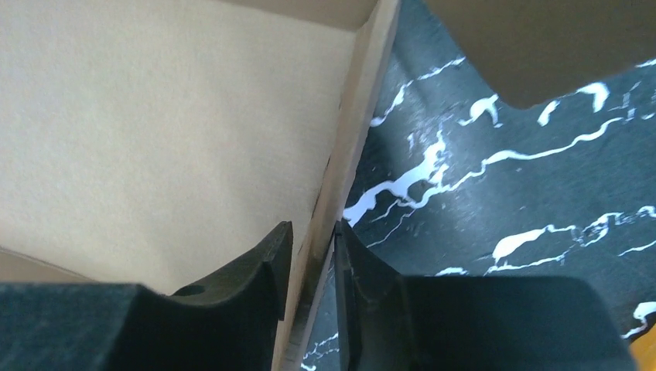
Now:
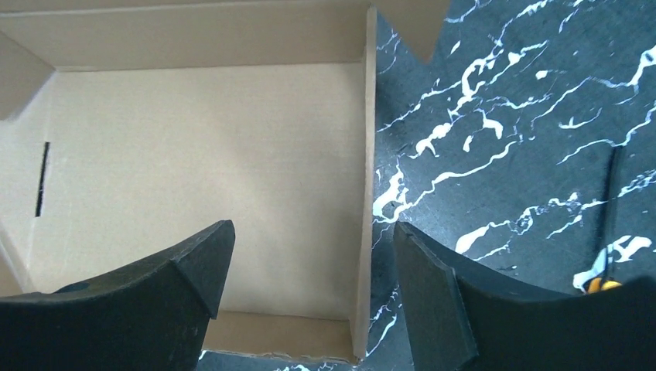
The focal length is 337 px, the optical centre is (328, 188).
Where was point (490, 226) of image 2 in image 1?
[547, 229]
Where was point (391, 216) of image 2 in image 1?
[417, 200]
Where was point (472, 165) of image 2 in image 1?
[545, 145]
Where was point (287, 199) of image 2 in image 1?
[283, 160]
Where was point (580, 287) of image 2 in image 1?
[642, 317]
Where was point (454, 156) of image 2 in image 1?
[522, 129]
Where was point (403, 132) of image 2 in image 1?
[456, 84]
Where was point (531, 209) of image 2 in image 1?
[611, 215]
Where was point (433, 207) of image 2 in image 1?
[476, 195]
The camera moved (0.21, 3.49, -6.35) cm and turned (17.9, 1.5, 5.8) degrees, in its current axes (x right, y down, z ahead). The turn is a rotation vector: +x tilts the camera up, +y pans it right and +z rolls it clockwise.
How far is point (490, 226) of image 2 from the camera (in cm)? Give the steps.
Match in image 1: (547, 229)
Lens distortion: small
Without the rotation = (547, 229) rotated by (-17.9, -1.5, -5.8) degrees = (560, 317)
Shift in y = 317 - 226 = 91 px
Pixels from centre = 317 - 188 = 129 px
Depth = (focal length * move down - pixels from centre * move ahead) / shift = (337 * 3.49 - 129 * (-6.35)) / 91 = (1176.13 - (-819.15)) / 91 = 1995.28 / 91 = 21.9 cm
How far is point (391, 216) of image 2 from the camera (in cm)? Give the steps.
Match in image 1: (417, 200)
Lens distortion: small
Without the rotation = (417, 200) rotated by (-17.9, -1.5, -5.8) degrees = (419, 300)
Shift in y = 300 - 216 = 84 px
Pixels from centre = 300 - 188 = 112 px
Depth = (focal length * move down - pixels from centre * move ahead) / shift = (337 * 3.49 - 112 * (-6.35)) / 84 = (1176.13 - (-711.2)) / 84 = 1887.33 / 84 = 22.5 cm
